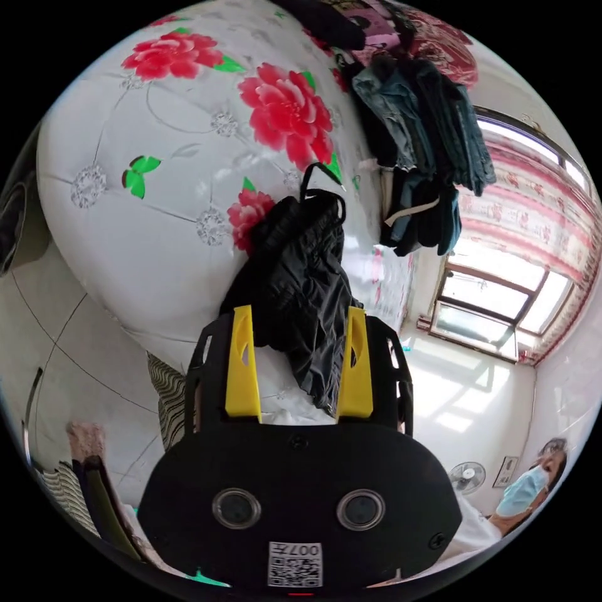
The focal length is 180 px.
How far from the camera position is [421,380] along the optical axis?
8.236 feet

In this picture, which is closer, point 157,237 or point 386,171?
point 157,237

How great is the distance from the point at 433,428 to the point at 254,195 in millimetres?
3454

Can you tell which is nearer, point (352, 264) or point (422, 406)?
point (352, 264)

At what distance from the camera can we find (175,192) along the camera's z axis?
134mm

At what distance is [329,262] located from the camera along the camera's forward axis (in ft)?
1.06

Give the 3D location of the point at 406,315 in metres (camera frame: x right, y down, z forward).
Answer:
(2.077, 0.201, 3.149)

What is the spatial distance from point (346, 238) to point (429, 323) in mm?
3385

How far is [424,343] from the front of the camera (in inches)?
113.32

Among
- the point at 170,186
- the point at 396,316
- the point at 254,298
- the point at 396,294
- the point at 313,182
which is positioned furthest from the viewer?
the point at 396,316

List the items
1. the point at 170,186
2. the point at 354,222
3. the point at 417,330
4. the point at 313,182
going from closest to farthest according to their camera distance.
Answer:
the point at 170,186 → the point at 313,182 → the point at 354,222 → the point at 417,330

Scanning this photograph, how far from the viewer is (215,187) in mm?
168

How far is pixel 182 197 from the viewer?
14.1 centimetres

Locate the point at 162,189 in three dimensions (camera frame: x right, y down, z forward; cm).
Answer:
(-14.2, -11.7, 12.1)

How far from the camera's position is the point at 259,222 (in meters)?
0.23

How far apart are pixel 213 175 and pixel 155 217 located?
8.6 centimetres

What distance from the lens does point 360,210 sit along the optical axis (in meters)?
0.50

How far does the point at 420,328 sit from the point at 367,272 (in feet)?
10.61

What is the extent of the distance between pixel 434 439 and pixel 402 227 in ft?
10.33

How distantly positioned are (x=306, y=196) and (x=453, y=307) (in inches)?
145.35

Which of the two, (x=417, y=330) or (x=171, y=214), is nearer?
(x=171, y=214)

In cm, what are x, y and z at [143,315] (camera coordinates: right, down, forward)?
(-17.4, 1.1, 14.7)

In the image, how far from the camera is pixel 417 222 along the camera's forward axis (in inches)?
23.53
